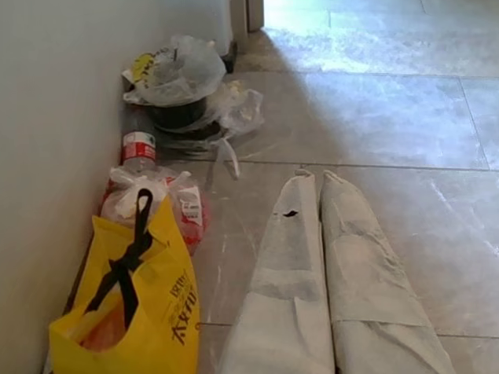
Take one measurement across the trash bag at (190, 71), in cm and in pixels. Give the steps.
Physical size ≈ 19.5 cm
Endpoints: (131, 71), (225, 71)
Apparent size = 225 − 131 = 94 px
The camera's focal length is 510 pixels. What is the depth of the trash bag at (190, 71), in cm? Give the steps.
Distance = focal length × physical size ÷ apparent size = 510 × 19.5 ÷ 94 = 105.8 cm
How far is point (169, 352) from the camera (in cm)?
66.4
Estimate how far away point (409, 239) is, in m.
0.98
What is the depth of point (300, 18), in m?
1.61
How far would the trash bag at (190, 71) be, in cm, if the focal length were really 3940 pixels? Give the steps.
Distance = focal length × physical size ÷ apparent size = 3940 × 19.5 ÷ 94 = 817.3 cm
